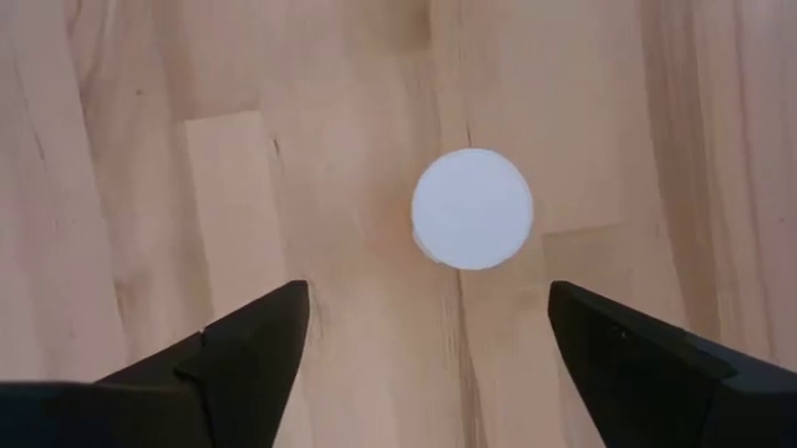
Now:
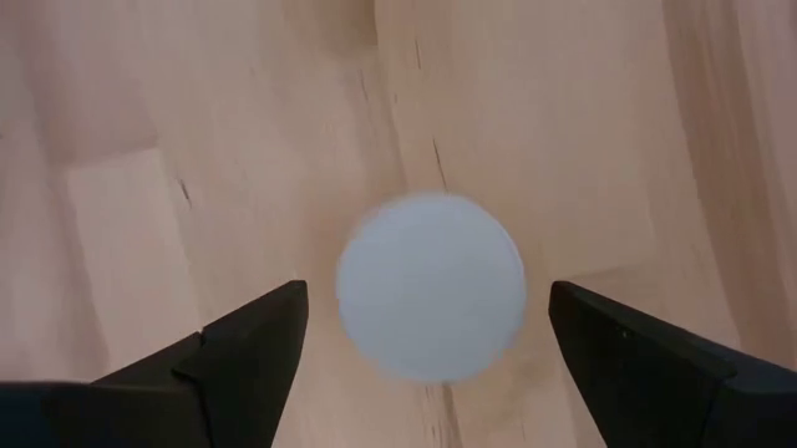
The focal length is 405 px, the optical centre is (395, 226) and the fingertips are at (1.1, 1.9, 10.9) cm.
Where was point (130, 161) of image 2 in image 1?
[236, 119]
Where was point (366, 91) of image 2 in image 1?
[419, 79]
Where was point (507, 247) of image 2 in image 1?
[523, 186]
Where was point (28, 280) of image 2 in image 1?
[150, 207]
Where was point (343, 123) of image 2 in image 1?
[399, 103]
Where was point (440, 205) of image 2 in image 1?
[478, 157]
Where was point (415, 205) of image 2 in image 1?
[461, 158]
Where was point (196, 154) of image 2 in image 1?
[288, 119]
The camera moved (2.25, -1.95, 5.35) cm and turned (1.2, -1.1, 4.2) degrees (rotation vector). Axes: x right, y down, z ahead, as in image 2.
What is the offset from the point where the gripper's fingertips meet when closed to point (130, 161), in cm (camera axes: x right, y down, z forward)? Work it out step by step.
In image 1: (236, 119)
Lens distortion: small
With the camera's turn undone = (236, 119) rotated by (-1.2, 1.1, -4.2) degrees = (239, 140)
Shift in x = 239 − 130 = 109 px
Pixels from centre = 239 − 395 = -156 px
Depth = (focal length × move right − pixels from centre × move ahead) ÷ shift = (405 × 2.25 − (-156) × 5.35) ÷ 109 = (911.25 − (-834.6)) ÷ 109 = 1745.85 ÷ 109 = 16.0 cm
Right of the camera ≈ -10.6 cm
Down from the camera ≈ -2.6 cm
Offset = (right, down, depth) − fingertips = (-10.6, -2.6, 16.0) − (1.1, 1.9, 10.9) = (-11.7, -4.5, 5.1) cm
Is that point where the fingertips would close? no
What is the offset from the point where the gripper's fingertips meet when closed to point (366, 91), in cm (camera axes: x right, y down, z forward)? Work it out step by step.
In image 1: (419, 79)
Lens distortion: small
With the camera's turn undone = (419, 79) rotated by (-1.2, 1.1, -4.2) degrees = (416, 87)
Shift in x = 416 − 366 = 50 px
Pixels from centre = 416 − 395 = 21 px
Depth = (focal length × move right − pixels from centre × move ahead) ÷ shift = (405 × 2.25 − 21 × 5.35) ÷ 50 = (911.25 − 112.35) ÷ 50 = 798.9 ÷ 50 = 16.0 cm
Right of the camera = (x − centre x) × depth ÷ focal length = (366 − 395) × 16.0 ÷ 405 = -1.1 cm
Down from the camera = (y − centre y) × depth ÷ focal length = (91 − 226) × 16.0 ÷ 405 = -5.3 cm
Offset = (right, down, depth) − fingertips = (-1.1, -5.3, 16.0) − (1.1, 1.9, 10.9) = (-2.2, -7.2, 5.1) cm
Is that point where the fingertips would close? no
